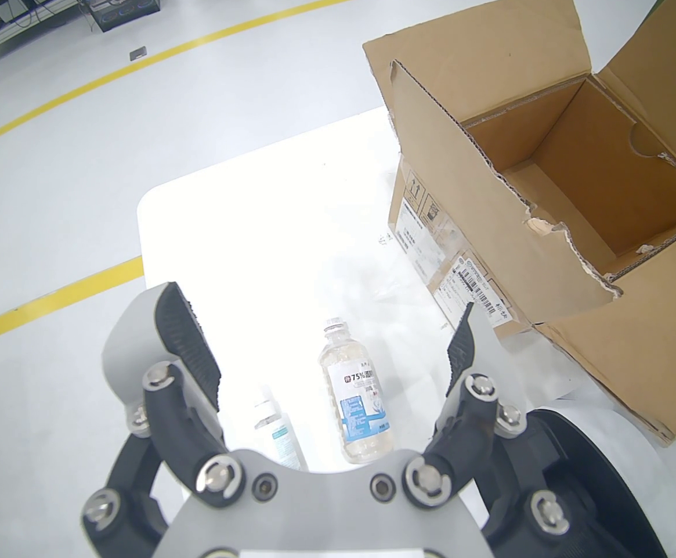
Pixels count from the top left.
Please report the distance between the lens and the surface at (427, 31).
31.5 centimeters.
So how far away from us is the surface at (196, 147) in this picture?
146.4 centimeters.
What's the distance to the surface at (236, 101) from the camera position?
159.7 centimeters.
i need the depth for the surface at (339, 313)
43.0 centimeters.
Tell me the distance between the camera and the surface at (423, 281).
44.0 centimeters.
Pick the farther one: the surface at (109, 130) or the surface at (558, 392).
The surface at (109, 130).
